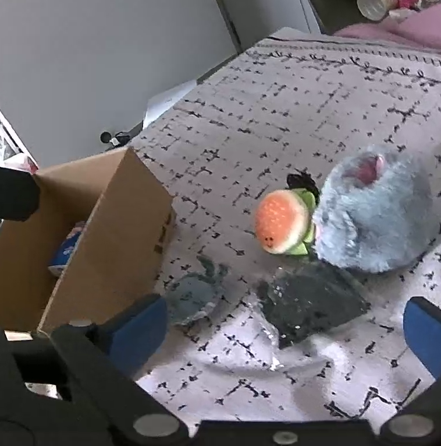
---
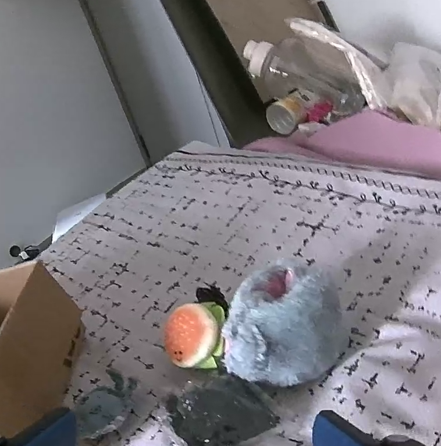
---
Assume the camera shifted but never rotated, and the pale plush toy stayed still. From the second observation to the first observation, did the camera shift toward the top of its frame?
No.
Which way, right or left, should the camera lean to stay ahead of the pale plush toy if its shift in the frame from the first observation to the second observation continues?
Left.
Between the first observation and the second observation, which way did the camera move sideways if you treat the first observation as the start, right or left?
Right.
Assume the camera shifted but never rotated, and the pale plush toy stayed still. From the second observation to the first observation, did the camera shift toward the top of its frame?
No.
